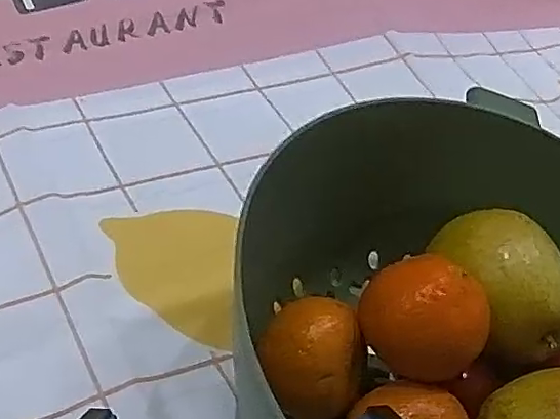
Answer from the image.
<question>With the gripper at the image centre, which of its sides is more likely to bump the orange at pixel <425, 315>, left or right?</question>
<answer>Right</answer>
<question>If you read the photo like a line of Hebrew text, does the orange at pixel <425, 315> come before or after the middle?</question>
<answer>Before</answer>
